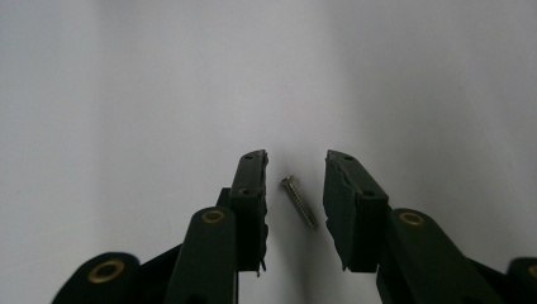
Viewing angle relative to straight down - 17°
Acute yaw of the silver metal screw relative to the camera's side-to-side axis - 62°
